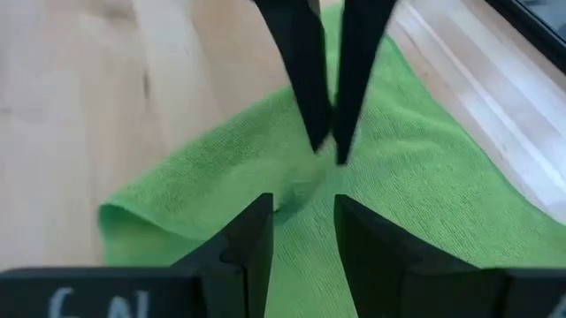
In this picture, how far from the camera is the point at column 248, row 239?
It's about 6.8 cm away.

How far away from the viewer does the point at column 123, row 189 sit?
The point at column 123, row 189 sits about 17.4 cm away.

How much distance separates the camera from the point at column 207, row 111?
Maybe 22.4 cm.

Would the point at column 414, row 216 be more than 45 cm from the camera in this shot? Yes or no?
no

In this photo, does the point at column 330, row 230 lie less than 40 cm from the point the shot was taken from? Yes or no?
yes

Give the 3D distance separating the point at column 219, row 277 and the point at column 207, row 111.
Close to 19.5 cm.

